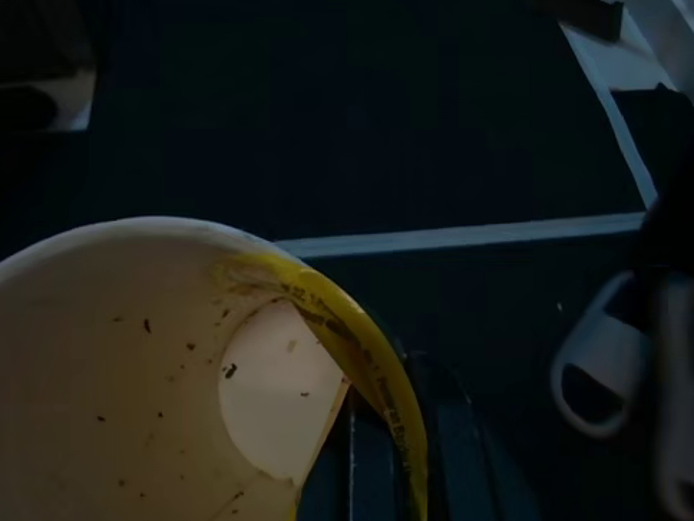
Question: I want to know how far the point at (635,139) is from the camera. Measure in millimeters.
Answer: 760

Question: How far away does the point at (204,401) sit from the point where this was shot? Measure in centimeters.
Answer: 15.1

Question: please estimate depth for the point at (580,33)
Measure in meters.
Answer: 0.862

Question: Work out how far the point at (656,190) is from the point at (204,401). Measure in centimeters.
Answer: 71.8

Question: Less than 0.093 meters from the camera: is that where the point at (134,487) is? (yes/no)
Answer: No.

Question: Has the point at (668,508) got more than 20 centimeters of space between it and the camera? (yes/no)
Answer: Yes.

